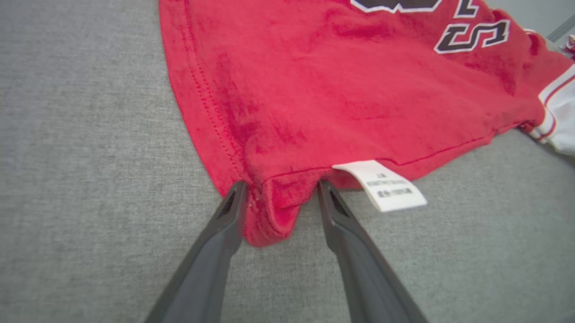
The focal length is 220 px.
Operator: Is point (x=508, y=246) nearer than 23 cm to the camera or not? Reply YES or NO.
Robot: YES
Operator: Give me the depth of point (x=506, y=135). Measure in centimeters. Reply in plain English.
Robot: The camera is separated from point (x=506, y=135) by 18 cm.
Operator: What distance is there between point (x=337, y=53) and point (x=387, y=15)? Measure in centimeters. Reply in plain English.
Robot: Straight-line distance, point (x=337, y=53) to point (x=387, y=15): 6 cm.
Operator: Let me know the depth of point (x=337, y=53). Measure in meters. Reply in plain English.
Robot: The distance between the lens and point (x=337, y=53) is 0.16 m.
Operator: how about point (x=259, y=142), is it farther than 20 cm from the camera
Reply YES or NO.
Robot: NO
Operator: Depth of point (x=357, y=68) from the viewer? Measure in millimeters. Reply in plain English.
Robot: Point (x=357, y=68) is at a depth of 156 mm.
